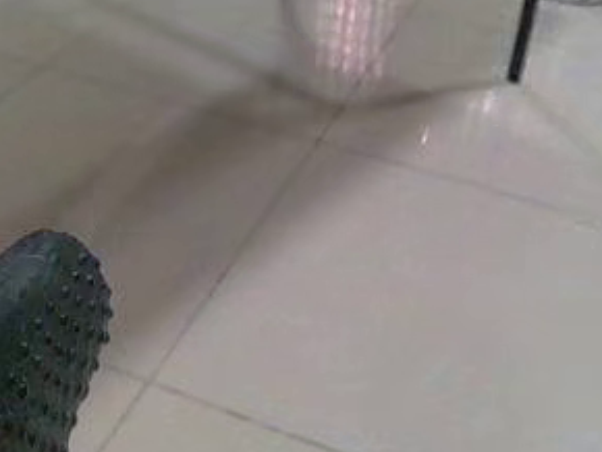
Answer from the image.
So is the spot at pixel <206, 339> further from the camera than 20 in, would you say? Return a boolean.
True
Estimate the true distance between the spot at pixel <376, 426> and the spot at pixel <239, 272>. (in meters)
Approximately 0.290 m.
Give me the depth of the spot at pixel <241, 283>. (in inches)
Approximately 44.6 in.
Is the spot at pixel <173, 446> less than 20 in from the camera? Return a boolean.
False
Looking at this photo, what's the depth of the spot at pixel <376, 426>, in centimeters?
Approximately 98.4 cm.
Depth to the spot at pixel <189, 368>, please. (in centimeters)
Approximately 102.7 cm.
